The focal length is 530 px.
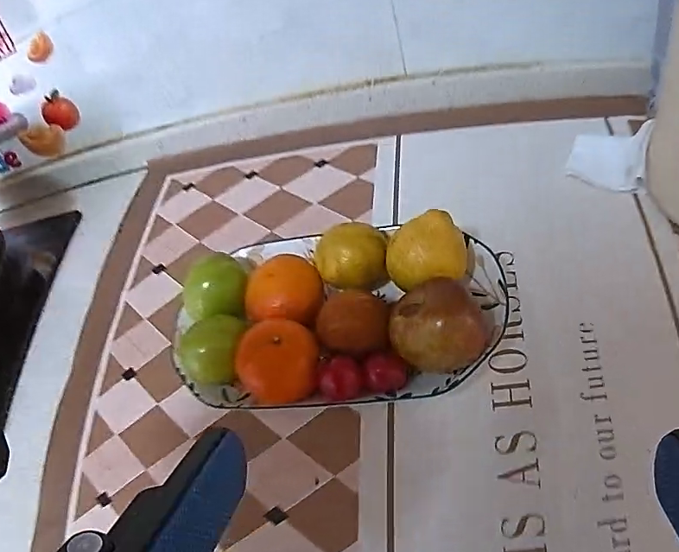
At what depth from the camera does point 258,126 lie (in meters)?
0.613

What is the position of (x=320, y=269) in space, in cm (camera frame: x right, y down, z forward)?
(-1.5, -0.5, 42.2)

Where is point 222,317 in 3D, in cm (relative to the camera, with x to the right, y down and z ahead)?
(-9.2, 3.2, 41.1)

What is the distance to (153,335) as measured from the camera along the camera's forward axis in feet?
1.621

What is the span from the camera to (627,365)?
346 millimetres

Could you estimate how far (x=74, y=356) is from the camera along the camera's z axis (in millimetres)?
510

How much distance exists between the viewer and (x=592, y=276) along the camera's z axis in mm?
399

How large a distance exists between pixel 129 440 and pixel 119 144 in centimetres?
39.4

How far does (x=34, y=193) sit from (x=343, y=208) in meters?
0.526

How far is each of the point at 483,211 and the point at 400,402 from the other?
195mm

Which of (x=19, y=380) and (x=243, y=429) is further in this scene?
(x=19, y=380)

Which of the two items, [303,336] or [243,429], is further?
[243,429]

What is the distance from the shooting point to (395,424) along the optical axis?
1.233 feet

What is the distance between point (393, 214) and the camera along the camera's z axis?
0.499 metres

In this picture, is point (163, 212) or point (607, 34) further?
point (163, 212)

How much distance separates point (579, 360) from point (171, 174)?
0.516 m

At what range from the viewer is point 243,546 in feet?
1.149

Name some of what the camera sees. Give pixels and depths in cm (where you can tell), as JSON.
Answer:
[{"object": "brownish apple", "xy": [437, 323], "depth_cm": 33.9}, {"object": "oval patterned plate", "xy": [491, 314]}]
